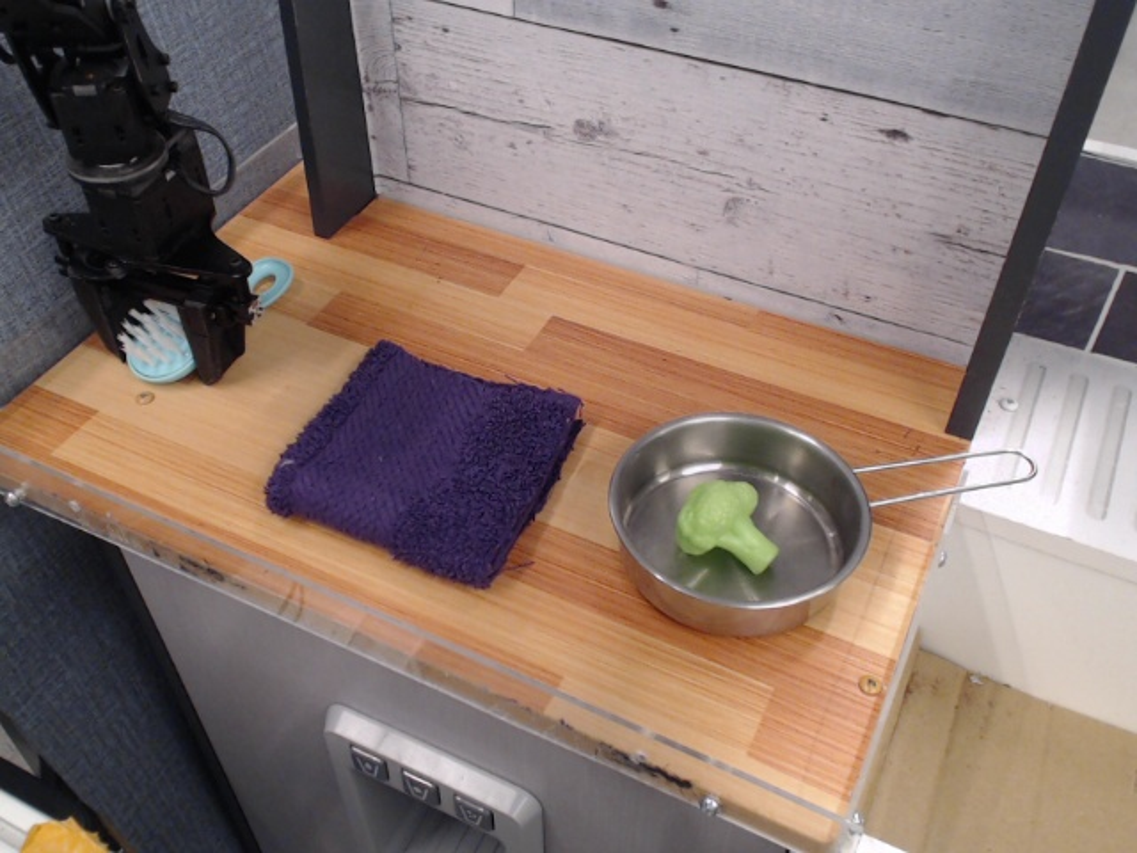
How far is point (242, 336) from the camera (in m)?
0.507
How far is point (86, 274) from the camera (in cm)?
48.4
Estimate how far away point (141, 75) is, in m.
0.412
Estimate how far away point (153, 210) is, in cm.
45.3
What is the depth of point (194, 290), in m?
0.480
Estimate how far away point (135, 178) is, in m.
0.433
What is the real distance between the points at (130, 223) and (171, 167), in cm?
2.9
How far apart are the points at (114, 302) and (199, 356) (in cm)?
5.1
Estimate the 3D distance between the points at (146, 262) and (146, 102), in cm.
7.2
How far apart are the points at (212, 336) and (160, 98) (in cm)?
10.2
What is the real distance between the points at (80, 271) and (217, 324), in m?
0.068
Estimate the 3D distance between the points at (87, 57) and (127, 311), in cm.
12.5
